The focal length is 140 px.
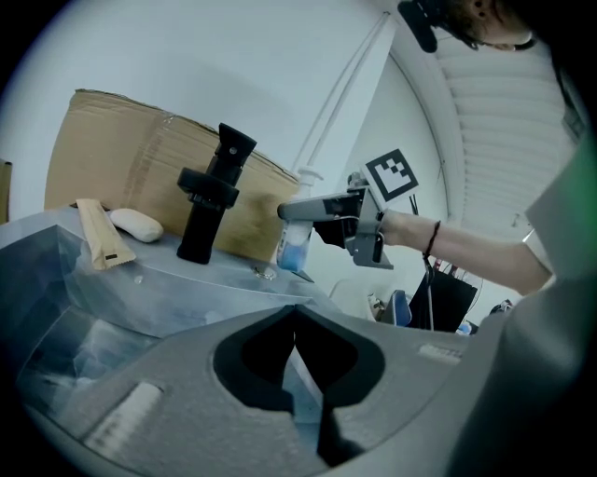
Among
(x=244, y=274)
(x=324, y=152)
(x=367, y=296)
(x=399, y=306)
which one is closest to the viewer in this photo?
(x=244, y=274)

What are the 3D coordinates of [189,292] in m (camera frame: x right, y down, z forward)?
(-0.131, 0.067, 0.142)

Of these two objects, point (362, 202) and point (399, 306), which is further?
point (399, 306)

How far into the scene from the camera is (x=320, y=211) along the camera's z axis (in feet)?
0.57

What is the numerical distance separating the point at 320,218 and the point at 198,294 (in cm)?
18.3

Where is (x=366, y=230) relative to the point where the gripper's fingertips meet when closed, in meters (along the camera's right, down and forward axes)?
(0.077, -0.062, 0.053)

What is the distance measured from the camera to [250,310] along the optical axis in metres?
0.19

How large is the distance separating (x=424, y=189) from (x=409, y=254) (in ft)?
2.47

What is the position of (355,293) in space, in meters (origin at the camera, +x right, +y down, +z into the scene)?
(0.257, 0.243, 0.566)

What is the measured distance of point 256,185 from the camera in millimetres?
256

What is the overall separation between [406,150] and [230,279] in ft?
4.39

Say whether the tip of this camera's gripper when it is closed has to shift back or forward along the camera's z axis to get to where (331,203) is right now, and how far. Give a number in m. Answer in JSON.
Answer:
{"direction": "forward", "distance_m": 0.057}

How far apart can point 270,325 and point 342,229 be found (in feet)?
0.56

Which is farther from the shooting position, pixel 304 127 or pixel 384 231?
pixel 304 127

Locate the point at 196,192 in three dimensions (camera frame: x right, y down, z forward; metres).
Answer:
(-0.062, -0.028, 0.075)

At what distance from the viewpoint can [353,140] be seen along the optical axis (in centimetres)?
33.4

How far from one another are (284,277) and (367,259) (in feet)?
0.53

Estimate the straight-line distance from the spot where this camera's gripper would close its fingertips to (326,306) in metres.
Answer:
0.15

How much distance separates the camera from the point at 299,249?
8.38 inches

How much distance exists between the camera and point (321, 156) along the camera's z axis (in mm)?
311

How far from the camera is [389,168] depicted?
0.448 feet

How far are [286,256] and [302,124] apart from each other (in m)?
0.32

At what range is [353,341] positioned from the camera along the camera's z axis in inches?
2.24

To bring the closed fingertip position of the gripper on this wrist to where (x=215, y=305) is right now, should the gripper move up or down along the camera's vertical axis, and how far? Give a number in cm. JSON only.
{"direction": "down", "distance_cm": 3.7}

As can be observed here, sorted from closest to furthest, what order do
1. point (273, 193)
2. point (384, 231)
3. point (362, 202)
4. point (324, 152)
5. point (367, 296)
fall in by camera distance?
point (362, 202) < point (384, 231) < point (273, 193) < point (324, 152) < point (367, 296)

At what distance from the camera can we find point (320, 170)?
0.32 m

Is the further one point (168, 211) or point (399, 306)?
point (399, 306)
